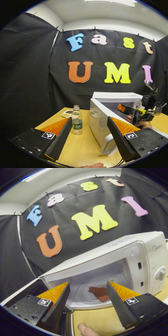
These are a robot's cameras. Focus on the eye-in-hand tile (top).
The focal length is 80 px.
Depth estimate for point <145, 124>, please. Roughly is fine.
Maybe 141 mm.
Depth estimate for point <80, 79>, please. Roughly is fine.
Maybe 874 mm.
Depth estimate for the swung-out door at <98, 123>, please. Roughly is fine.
Maybe 256 mm.
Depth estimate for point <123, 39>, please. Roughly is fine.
Maybe 801 mm.
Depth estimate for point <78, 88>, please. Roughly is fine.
Maybe 874 mm.
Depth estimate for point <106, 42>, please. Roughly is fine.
Maybe 841 mm.
